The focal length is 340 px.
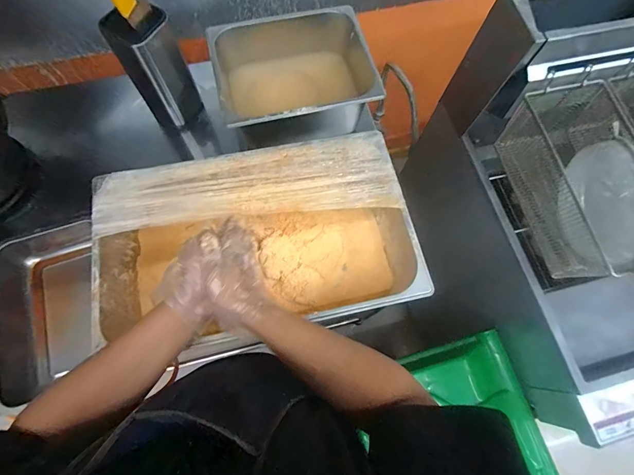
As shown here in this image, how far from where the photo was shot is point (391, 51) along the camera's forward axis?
3.328 feet

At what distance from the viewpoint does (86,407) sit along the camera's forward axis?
1.257 ft

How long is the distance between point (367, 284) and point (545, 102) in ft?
1.555

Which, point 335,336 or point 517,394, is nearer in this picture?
point 335,336

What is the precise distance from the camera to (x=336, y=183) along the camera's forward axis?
0.596m

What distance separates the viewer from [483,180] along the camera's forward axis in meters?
0.752

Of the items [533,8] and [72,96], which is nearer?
[533,8]

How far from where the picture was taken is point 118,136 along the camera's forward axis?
1062 millimetres

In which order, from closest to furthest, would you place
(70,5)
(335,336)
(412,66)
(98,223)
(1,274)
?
(335,336), (98,223), (1,274), (70,5), (412,66)

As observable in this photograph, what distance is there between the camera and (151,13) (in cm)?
58.4

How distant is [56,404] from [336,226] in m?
0.515

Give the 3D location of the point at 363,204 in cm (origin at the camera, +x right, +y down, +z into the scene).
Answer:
(8.2, -5.8, 59.2)

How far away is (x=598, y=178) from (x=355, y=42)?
53.8 cm

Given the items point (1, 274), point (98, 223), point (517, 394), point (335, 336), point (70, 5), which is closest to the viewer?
point (335, 336)

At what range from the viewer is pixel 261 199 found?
578 millimetres

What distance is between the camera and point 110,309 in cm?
53.6

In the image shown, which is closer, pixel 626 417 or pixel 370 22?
pixel 626 417

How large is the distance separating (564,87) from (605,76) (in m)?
0.080

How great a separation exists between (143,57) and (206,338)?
0.506 meters

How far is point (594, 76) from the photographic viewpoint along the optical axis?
600 millimetres

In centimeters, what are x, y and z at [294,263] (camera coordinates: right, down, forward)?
(-4.3, 5.1, 64.7)

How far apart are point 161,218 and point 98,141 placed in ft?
2.169

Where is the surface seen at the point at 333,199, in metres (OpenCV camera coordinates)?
(0.029, -0.066, 0.589)
